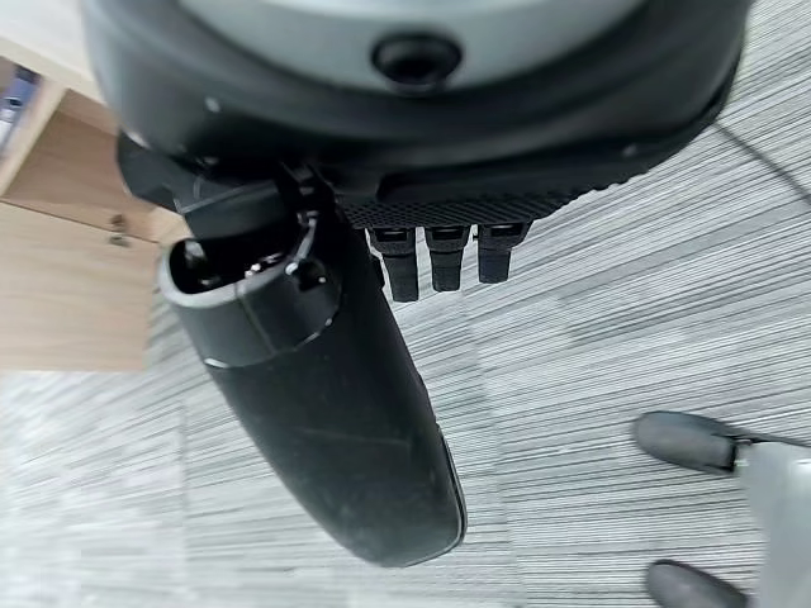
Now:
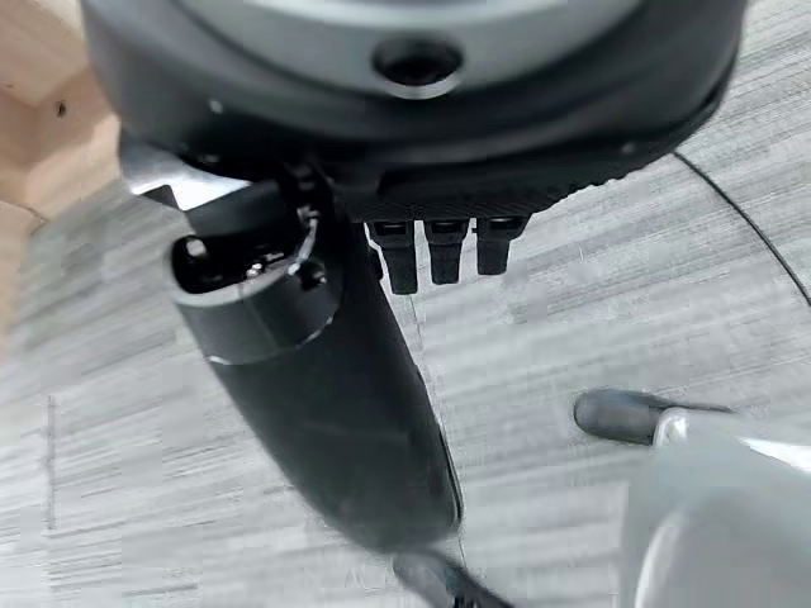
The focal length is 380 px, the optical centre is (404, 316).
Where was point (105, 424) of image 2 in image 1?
[222, 424]
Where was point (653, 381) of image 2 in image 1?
[725, 410]
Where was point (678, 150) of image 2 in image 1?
[755, 150]
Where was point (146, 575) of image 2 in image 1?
[258, 553]
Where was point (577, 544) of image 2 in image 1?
[638, 572]
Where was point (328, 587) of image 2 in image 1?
[402, 582]
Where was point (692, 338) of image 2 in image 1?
[773, 364]
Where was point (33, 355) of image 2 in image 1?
[167, 366]
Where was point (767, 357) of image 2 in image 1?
out of view
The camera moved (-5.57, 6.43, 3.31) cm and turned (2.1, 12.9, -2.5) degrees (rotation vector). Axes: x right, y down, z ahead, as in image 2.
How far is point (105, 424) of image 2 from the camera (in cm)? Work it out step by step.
In image 1: (222, 424)
Lens distortion: small
With the camera's turn undone = (222, 424) rotated by (-2.1, -12.9, 2.5) degrees = (93, 446)
Shift in y = 446 - 424 = 22 px
Pixels from centre = 446 - 316 = 130 px
Depth = (focal length × move down - pixels from centre × move ahead) / shift = (380 × 6.43 - 130 × 3.31) / 22 = (2443.4 - 430.3) / 22 = 2013.1 / 22 = 91.5 cm
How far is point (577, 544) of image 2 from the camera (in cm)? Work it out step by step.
In image 1: (638, 572)
Lens distortion: small
With the camera's turn undone = (638, 572) rotated by (-2.1, -12.9, 2.5) degrees = (527, 573)
Shift in x = 527 - 577 = -50 px
Pixels from centre = 527 - 404 = 123 px
Depth = (focal length × move right - pixels from centre × move ahead) / shift = (380 × (-5.57) - 123 × 3.31) / (-50) = (-2116.6 - 407.13) / (-50) = -2523.73 / (-50) = 50.5 cm
